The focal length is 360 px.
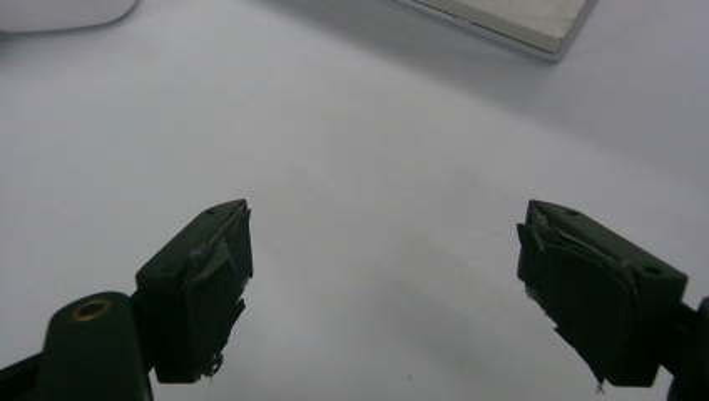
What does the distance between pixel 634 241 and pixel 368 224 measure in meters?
0.120

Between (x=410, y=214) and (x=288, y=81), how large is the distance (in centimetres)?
10.9

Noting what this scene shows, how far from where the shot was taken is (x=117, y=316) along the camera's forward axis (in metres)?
0.062

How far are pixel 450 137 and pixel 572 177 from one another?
6.2 centimetres

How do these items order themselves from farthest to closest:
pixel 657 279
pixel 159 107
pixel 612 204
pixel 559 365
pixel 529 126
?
1. pixel 159 107
2. pixel 529 126
3. pixel 612 204
4. pixel 559 365
5. pixel 657 279

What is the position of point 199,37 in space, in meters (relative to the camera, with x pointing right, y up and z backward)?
(-0.100, 0.105, -0.234)

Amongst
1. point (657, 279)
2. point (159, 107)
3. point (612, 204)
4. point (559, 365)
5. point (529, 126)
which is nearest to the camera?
point (657, 279)

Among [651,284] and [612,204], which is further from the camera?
[612,204]

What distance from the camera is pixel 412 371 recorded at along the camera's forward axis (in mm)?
146

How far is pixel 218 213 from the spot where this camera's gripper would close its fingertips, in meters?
0.048

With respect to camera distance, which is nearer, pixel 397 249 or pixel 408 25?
pixel 397 249

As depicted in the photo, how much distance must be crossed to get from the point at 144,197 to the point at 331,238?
10.1 centimetres

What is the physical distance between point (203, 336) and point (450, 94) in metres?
0.178

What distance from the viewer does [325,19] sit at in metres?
0.234

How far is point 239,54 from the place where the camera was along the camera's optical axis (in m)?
0.226

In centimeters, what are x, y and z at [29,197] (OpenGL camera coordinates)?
(-17.2, 0.1, -19.1)

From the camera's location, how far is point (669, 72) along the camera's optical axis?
0.650 feet

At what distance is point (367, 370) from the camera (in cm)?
14.7

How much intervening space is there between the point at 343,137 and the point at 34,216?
165 mm

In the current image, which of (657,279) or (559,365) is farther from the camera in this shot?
(559,365)

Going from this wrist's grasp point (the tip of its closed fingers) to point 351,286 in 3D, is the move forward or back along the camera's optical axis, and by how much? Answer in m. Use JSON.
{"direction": "forward", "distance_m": 0.050}

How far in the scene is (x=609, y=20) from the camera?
0.217 meters

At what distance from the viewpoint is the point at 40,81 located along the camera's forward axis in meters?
0.227

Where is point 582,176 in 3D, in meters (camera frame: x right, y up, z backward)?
(0.112, 0.012, -0.176)

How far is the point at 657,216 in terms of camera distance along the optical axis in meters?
0.166

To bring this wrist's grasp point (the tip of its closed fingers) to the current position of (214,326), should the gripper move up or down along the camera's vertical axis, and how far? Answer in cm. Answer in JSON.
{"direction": "down", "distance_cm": 1.9}

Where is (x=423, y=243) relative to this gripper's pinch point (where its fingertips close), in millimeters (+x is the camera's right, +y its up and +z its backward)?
(23, -13, -56)
